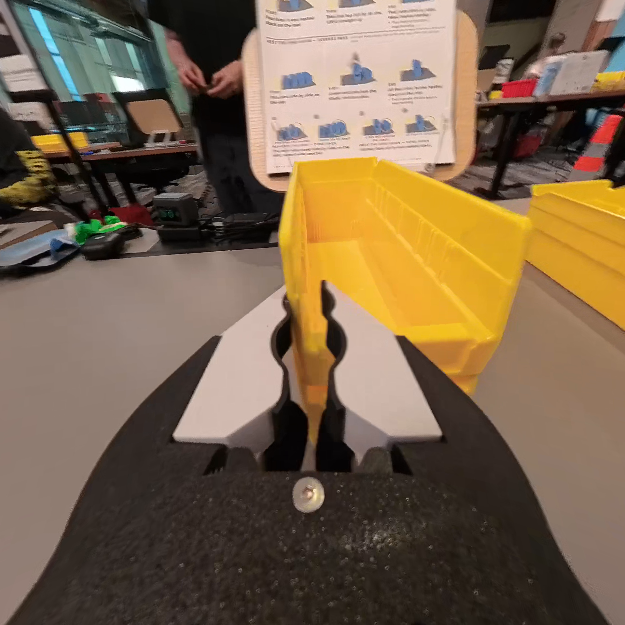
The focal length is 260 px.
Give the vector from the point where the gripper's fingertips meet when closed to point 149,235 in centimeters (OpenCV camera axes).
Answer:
(-38.4, -16.7, 46.6)

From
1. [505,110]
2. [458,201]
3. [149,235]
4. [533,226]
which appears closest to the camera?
[458,201]

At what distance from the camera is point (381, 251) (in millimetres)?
312

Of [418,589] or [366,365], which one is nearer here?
[418,589]

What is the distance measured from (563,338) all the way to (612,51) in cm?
510.1

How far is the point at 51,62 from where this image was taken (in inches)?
183.72

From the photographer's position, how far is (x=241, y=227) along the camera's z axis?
22.03 inches

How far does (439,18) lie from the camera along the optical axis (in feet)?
1.233

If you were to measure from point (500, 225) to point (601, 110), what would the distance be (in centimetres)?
510.9

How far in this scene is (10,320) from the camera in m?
0.377

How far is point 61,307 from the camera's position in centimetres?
39.6

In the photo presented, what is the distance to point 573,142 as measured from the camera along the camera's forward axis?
401.8cm

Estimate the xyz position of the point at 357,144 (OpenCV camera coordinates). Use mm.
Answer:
(68, -255, 396)

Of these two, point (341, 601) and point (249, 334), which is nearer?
point (341, 601)

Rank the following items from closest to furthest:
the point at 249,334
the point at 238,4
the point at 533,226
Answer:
the point at 249,334 → the point at 533,226 → the point at 238,4

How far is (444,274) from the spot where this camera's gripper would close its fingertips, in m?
0.101

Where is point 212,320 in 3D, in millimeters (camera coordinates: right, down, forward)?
(-132, 11, 345)

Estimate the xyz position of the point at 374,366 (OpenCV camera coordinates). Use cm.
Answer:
(2.0, 1.7, 8.3)

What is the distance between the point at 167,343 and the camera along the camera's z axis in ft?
1.039

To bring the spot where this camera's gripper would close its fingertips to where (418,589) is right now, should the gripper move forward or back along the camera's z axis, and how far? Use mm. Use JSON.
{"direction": "back", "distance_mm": 113}

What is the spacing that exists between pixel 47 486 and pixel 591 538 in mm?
368

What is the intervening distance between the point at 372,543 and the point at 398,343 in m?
0.060

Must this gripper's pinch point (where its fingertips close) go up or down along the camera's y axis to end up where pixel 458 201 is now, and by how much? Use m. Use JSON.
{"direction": "up", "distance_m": 0.056}

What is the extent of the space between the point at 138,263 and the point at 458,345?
557 mm

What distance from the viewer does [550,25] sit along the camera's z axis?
4949 millimetres

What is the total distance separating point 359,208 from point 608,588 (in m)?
0.393

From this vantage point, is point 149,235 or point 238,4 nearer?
point 149,235
